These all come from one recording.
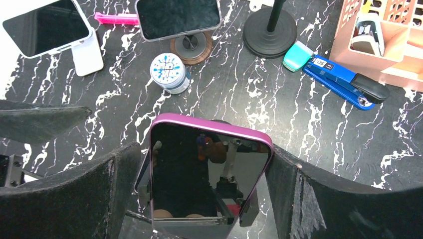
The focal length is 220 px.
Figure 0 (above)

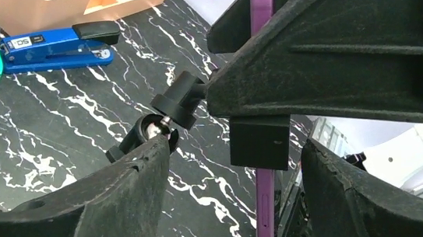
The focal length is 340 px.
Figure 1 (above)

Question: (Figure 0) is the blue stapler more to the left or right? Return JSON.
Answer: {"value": "right"}

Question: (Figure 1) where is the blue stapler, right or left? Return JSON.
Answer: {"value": "left"}

